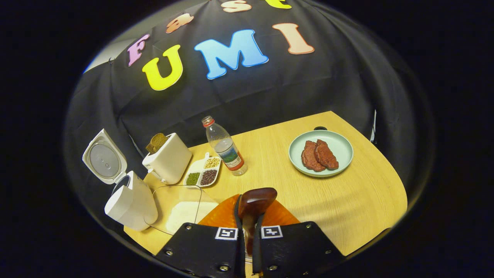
width across the plastic bottle at pixel (220, 140) (cm) ... 6
straight-line distance the plastic bottle at pixel (220, 140) to the pale green plate at pixel (338, 144) (cm) ... 36
